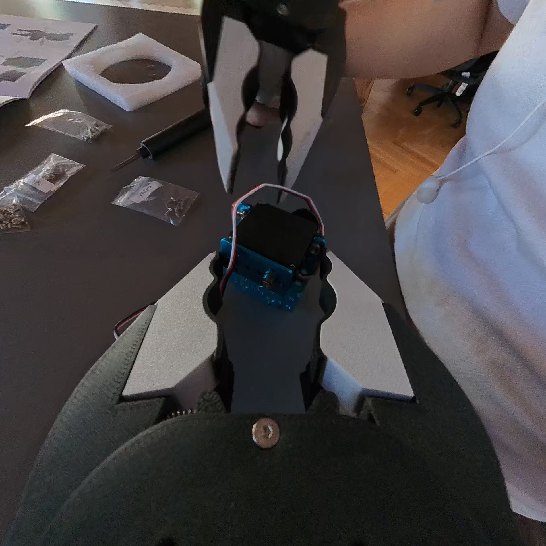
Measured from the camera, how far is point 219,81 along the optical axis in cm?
14.2

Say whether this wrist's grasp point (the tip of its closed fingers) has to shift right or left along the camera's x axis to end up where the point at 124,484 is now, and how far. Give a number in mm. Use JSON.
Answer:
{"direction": "left", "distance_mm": 27}

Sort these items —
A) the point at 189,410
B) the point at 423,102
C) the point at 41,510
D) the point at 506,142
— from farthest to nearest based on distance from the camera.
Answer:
1. the point at 423,102
2. the point at 506,142
3. the point at 189,410
4. the point at 41,510

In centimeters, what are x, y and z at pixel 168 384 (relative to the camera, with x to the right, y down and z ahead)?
(-2.9, 3.1, 6.4)

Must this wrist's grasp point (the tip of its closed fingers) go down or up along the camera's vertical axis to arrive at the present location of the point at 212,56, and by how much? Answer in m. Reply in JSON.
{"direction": "up", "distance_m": 0.118}

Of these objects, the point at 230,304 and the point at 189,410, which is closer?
the point at 189,410

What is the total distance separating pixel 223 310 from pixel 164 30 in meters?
0.473

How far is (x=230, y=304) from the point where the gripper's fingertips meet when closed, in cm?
5.1

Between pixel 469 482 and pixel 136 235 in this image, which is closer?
pixel 469 482

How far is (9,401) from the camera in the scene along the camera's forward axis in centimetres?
13.3

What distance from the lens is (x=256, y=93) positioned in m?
0.171

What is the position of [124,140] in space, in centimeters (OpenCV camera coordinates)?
(-15.6, -14.0, 24.1)

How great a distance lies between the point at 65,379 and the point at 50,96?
1.063ft

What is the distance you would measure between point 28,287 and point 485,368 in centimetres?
29.6

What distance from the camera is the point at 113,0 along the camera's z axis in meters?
2.697

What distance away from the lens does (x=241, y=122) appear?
15.0 centimetres

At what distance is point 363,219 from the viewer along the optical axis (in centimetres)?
21.4

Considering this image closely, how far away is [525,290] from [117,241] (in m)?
0.263

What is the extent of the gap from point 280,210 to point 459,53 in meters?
0.320

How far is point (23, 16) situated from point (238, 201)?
1.789ft

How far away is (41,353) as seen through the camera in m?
0.146

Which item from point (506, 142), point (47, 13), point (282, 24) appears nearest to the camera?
point (506, 142)

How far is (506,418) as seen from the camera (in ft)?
0.391

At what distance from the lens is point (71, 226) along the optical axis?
18.9cm

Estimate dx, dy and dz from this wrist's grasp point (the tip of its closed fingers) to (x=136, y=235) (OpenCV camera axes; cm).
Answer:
(-11.3, -1.7, 3.7)

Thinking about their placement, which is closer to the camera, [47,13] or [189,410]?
[189,410]

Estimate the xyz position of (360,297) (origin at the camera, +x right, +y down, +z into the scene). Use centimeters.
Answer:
(3.6, 1.0, 9.5)
